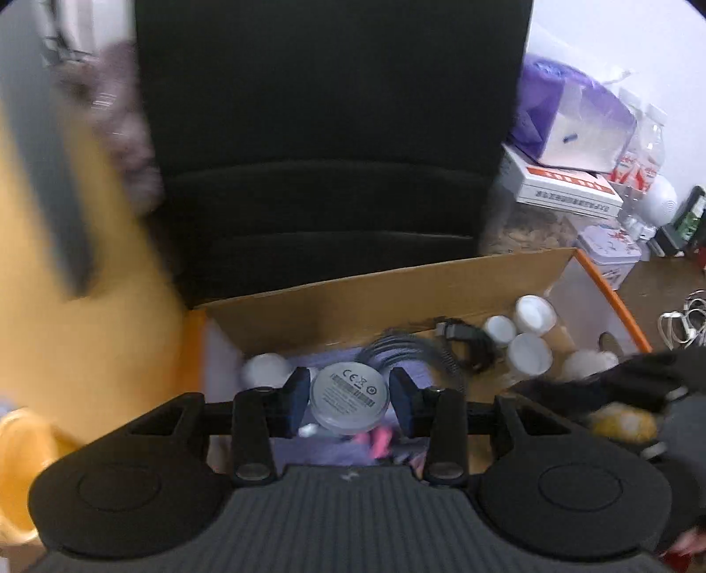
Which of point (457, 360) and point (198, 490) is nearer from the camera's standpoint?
point (198, 490)

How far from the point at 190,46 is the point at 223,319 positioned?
19.3 cm

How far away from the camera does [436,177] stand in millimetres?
225

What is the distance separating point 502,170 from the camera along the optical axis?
207 millimetres

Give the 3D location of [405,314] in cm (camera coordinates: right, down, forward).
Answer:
(4.3, 1.7, 26.4)

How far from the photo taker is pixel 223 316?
223 mm

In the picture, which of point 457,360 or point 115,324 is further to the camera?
point 457,360

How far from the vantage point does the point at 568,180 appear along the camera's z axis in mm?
189

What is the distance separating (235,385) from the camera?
234mm

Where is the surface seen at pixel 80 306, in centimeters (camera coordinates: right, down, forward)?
(-12.2, 0.6, 11.1)

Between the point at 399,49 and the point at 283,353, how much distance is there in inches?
9.31

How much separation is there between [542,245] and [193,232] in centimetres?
30.9

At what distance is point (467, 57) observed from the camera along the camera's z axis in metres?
0.157

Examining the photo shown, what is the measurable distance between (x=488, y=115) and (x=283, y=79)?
0.445 ft

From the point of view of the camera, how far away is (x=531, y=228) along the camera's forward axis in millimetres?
261

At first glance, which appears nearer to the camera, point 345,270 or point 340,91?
point 340,91

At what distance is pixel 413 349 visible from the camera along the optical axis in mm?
250

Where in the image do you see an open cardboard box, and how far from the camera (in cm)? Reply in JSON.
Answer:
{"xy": [388, 286], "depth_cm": 23.9}
